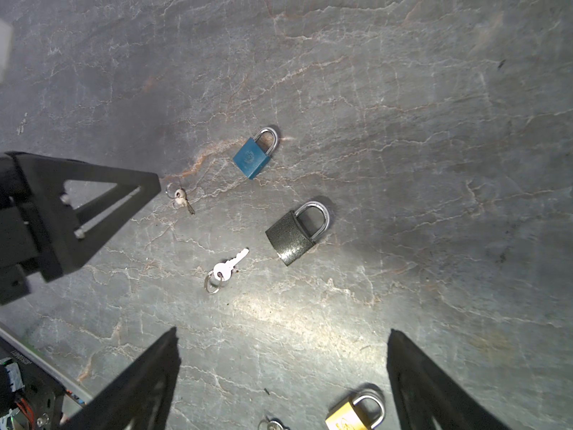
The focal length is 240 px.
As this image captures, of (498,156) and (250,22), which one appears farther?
(250,22)

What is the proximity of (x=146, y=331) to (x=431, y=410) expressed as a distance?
275 millimetres

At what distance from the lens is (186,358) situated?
237mm

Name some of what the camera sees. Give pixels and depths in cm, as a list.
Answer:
- larger key (227, 269): 21.9 cm
- black padlock (297, 232): 18.6 cm

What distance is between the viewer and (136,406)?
7.7 cm

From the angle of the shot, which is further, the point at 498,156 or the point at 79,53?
the point at 79,53

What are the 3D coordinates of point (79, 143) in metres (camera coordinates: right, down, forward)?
(-0.268, -0.087, 0.305)

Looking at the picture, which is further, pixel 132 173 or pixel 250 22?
pixel 250 22

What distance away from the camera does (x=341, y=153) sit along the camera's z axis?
0.613 ft

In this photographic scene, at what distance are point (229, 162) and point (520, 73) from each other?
21.5 cm

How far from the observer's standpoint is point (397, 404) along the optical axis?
0.09 m

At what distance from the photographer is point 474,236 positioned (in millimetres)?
157

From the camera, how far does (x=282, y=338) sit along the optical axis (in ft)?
0.66

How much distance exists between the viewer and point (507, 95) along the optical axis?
0.15 m

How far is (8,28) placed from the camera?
1.240ft

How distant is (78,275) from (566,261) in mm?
453

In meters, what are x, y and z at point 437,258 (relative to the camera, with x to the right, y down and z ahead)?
(0.101, 0.027, 0.164)

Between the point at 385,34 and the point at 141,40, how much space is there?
0.26m
